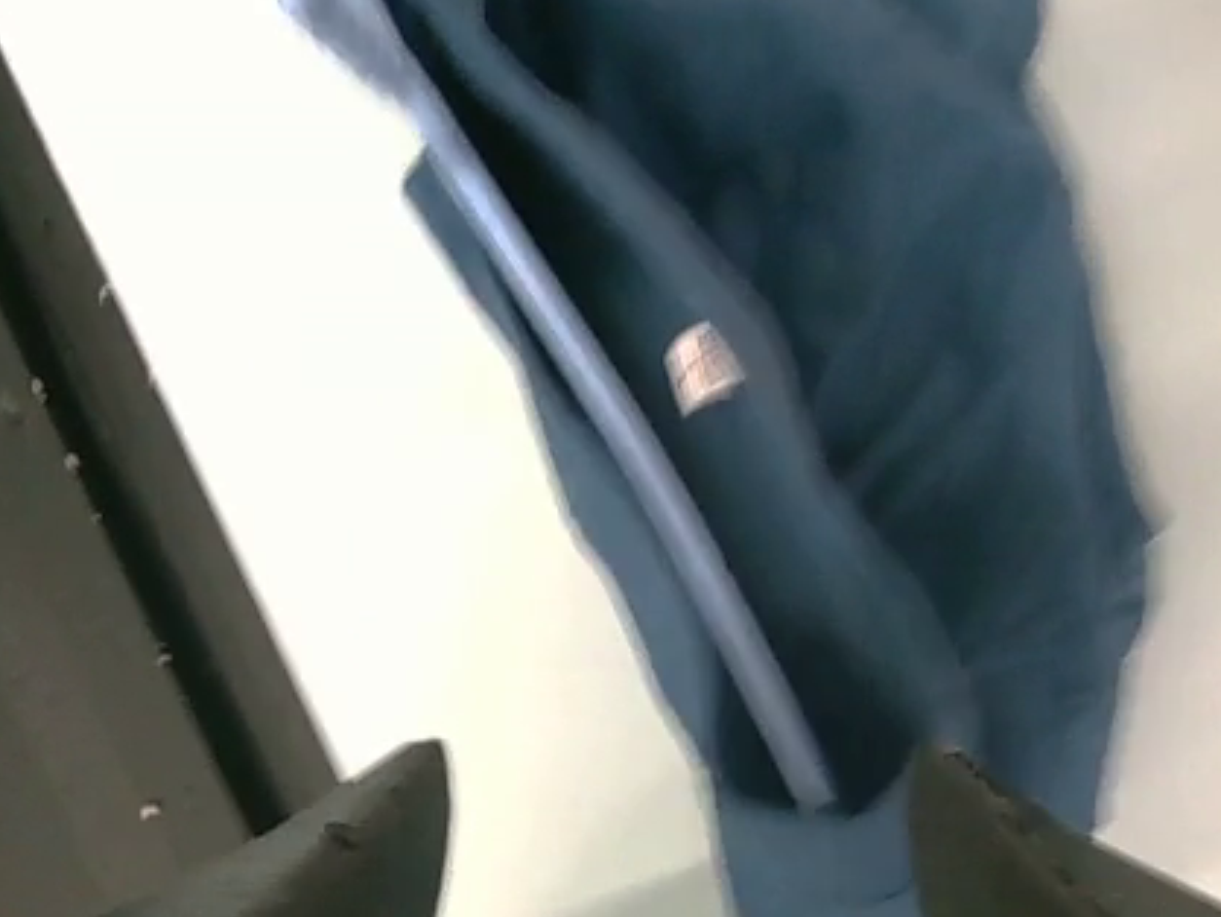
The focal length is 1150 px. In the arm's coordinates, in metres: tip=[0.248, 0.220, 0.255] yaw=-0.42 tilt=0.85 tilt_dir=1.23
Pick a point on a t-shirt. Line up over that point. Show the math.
T-shirt: pixel (909, 419)
Spot straight below the gripper: (755, 644)
Gap right in the picture: about 0.048 m
Gap up in the picture: about 0.067 m
Picture right, in the arm's axes = (cos(yaw), sin(yaw)) = (cos(-0.42), sin(-0.42)) = (0.913, -0.408)
Picture up, in the arm's axes = (-sin(yaw), cos(yaw)) = (0.408, 0.913)
Move = gap right * picture right + gap up * picture up = 0.048 * (0.913, -0.408) + 0.067 * (0.408, 0.913) = (0.071, 0.042) m
New position = tip + move = (0.248, 0.220) + (0.071, 0.042) = (0.319, 0.262) m
Distance to move = sqrt(0.071^2 + 0.042^2) = 0.082 m
Lined up already (within 0.02 m)? 0.082 >= 0.02, so no
